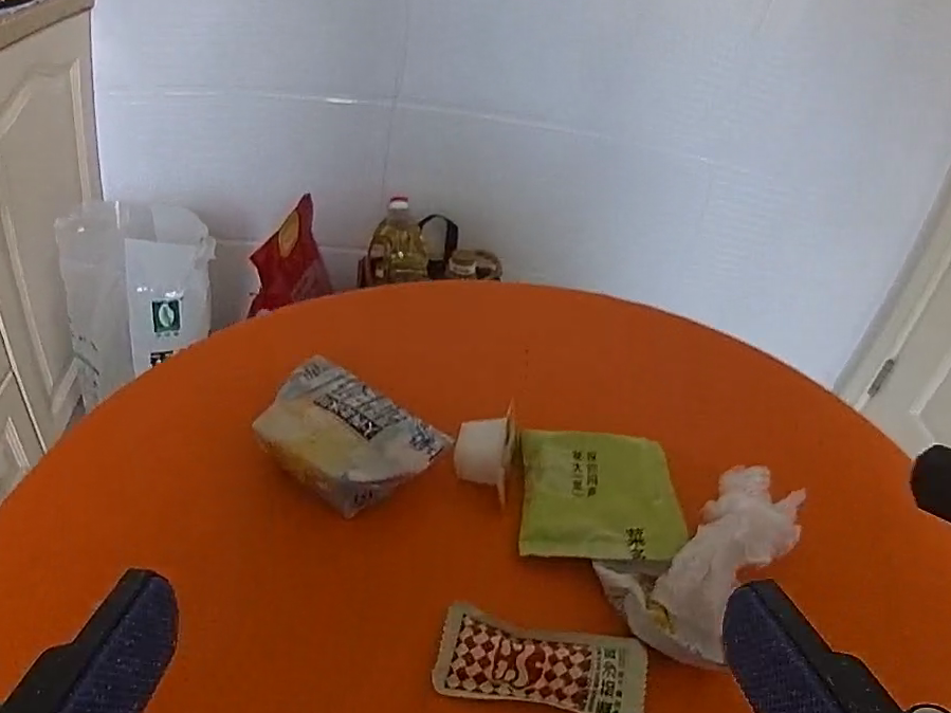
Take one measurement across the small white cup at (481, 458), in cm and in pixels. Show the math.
Actual size ≈ 3.4 cm
Edges: (476, 485), (489, 419)
Size in pixels = sqrt((489 - 476)^2 + (485 - 419)^2) = 67 px
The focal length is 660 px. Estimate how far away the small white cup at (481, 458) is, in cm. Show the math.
Depth = focal length * actual size / size in pixels = 660 * 3.4 / 67 = 33.5 cm
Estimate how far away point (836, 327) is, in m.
1.28
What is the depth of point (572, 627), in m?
0.26
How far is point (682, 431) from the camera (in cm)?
36.5
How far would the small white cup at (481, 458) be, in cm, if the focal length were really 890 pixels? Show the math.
Depth = focal length * actual size / size in pixels = 890 * 3.4 / 67 = 45.2 cm
